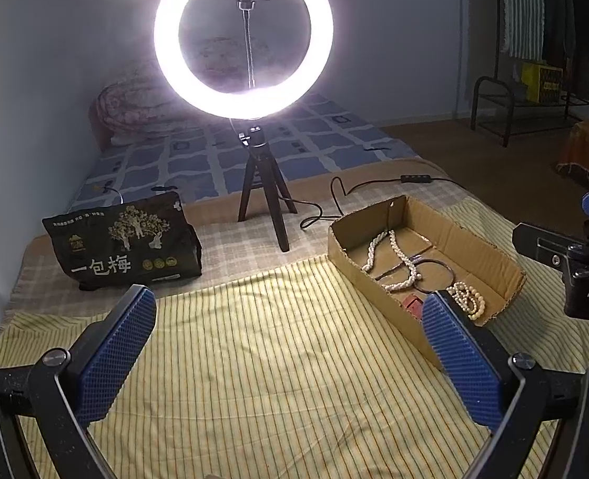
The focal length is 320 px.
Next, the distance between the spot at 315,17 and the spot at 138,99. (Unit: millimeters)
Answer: 881 millimetres
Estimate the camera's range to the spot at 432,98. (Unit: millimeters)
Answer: 1930 millimetres
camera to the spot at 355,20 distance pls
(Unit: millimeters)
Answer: 1506 millimetres
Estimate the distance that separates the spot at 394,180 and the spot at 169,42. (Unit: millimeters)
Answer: 541 millimetres
